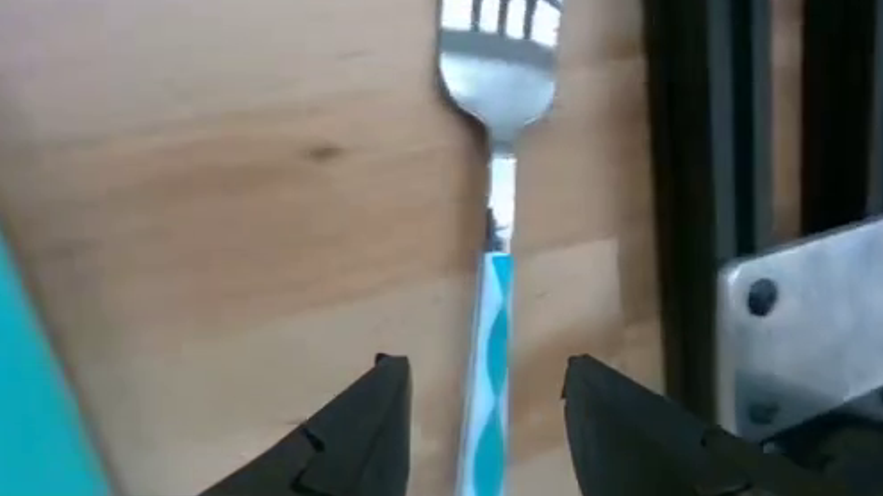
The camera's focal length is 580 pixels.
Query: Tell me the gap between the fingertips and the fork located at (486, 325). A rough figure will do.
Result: around 3 cm
